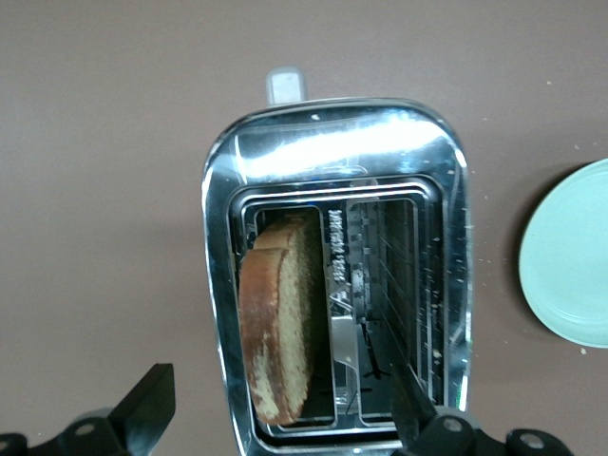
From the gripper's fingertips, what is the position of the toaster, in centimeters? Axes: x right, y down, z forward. (2.4, -10.3, 2.9)
